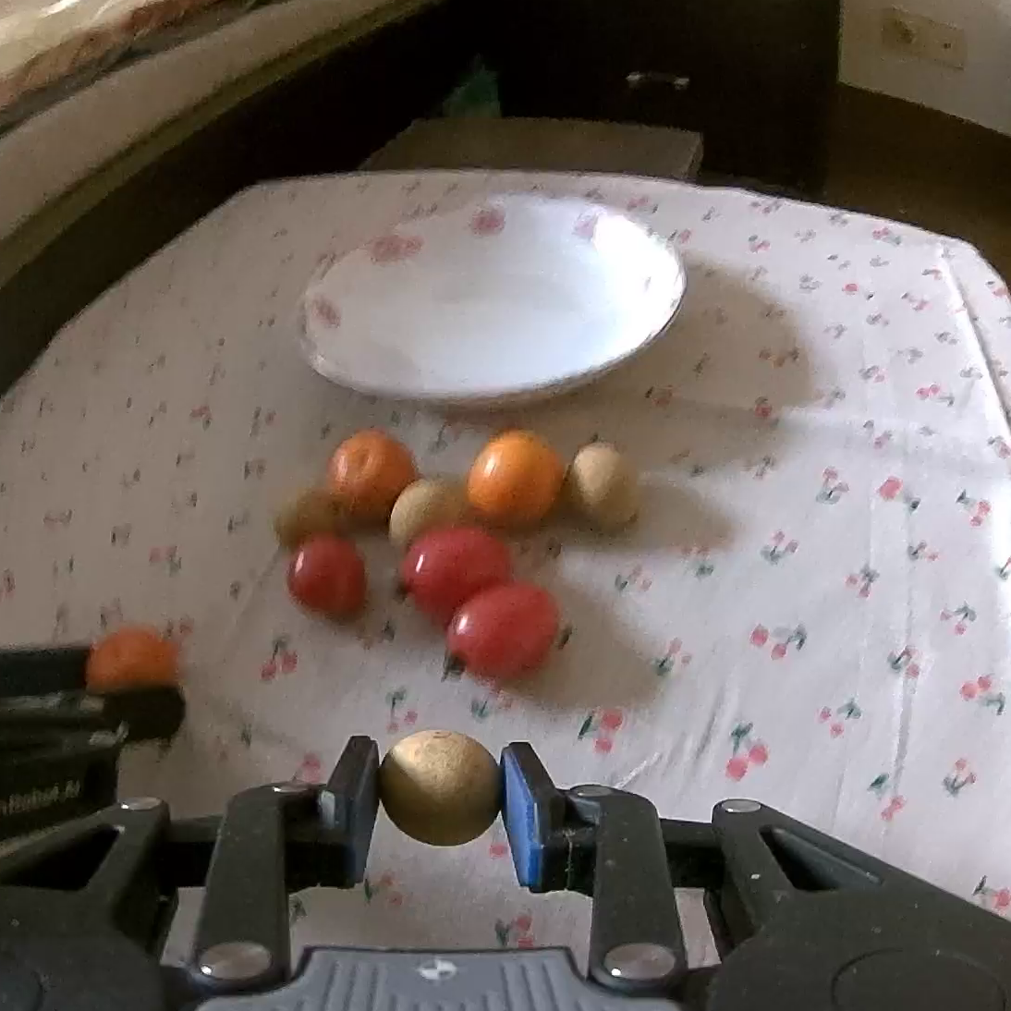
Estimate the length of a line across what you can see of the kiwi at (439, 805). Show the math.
Physical size: about 2.3 cm
Endpoints: (439, 730), (439, 846)
Apparent size = 846 - 730 = 116 px
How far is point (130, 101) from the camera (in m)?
0.39
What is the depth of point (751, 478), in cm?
24.9
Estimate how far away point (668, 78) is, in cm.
78.6
